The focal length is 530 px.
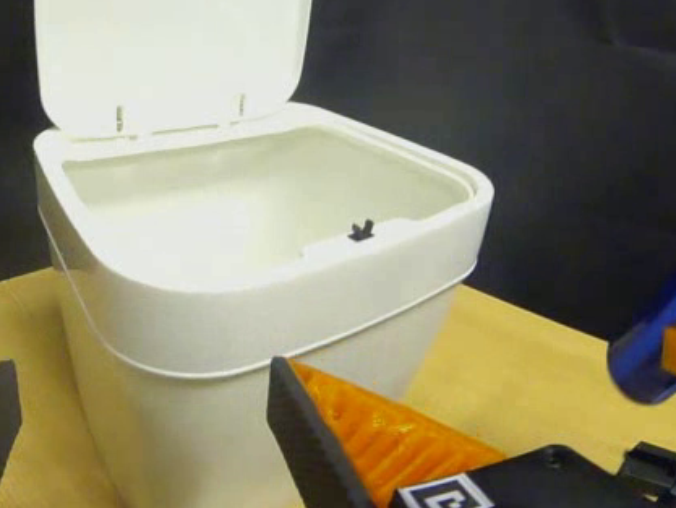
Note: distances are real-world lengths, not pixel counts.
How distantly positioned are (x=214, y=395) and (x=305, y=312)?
0.050 m

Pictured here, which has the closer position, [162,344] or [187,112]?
[162,344]

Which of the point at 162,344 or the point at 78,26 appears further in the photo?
the point at 78,26

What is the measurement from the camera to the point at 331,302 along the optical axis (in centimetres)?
19.2

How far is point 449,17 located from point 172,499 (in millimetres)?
749

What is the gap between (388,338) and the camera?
0.248m

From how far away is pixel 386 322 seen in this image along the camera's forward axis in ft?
0.769

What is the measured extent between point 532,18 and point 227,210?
2.041ft

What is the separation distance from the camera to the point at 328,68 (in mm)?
698

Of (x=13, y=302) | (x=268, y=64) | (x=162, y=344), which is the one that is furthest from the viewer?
(x=13, y=302)

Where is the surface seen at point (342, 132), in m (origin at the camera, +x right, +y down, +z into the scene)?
(0.005, -0.087, 0.329)

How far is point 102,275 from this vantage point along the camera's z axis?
158 millimetres

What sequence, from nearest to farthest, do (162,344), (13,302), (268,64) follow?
(162,344) → (268,64) → (13,302)

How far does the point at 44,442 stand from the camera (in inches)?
13.30

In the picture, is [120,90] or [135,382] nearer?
[135,382]

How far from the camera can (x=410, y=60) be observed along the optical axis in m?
0.737

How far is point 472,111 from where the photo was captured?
2.489 feet

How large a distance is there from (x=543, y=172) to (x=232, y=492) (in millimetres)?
700

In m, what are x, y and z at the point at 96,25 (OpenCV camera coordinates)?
(-0.129, -0.145, 0.239)

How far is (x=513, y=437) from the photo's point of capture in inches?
17.86

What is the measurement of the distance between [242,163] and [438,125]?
1.665 feet

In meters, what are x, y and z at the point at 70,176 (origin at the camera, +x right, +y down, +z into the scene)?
(-0.151, -0.048, 0.262)

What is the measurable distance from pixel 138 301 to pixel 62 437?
0.285 meters
